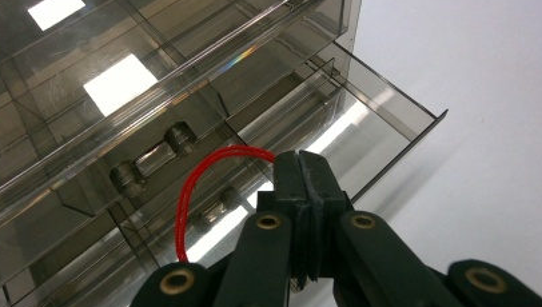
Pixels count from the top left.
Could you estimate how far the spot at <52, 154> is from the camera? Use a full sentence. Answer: The spot at <52, 154> sits 9.8 centimetres from the camera.
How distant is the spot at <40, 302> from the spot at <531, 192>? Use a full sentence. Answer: The spot at <531, 192> and the spot at <40, 302> sit about 28.0 centimetres from each other.
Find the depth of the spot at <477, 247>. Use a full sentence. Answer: The depth at the spot at <477, 247> is 16.6 centimetres.
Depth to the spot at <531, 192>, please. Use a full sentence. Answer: The depth of the spot at <531, 192> is 17.7 centimetres.
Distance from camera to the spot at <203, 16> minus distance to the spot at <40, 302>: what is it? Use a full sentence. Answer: The range offset of the spot at <203, 16> beyond the spot at <40, 302> is 3.6 centimetres.
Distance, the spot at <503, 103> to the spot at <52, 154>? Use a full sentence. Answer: Measured in 3D, the distance from the spot at <503, 103> to the spot at <52, 154> is 26.8 centimetres.
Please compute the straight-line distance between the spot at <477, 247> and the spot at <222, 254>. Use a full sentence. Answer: distance from the spot at <477, 247> to the spot at <222, 254> is roughly 15.1 centimetres
